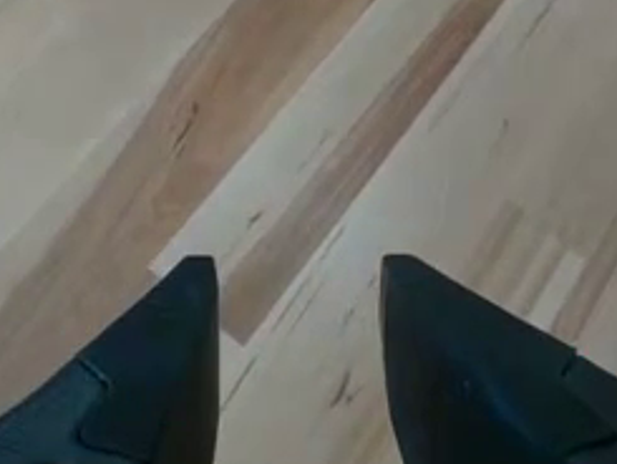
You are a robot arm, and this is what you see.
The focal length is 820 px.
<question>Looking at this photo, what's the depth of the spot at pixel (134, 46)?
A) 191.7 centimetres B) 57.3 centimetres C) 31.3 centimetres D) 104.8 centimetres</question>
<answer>C</answer>
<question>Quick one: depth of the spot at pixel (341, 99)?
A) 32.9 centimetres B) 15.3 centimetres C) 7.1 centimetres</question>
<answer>A</answer>
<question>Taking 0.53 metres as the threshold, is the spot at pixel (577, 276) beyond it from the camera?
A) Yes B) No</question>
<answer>B</answer>
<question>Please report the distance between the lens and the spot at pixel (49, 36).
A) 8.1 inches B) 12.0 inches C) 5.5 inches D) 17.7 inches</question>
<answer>B</answer>
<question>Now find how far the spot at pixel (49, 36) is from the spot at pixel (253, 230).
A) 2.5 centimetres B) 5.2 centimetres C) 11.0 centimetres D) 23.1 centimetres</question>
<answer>C</answer>
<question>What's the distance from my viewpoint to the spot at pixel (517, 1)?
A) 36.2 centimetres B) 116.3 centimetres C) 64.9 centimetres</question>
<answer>A</answer>
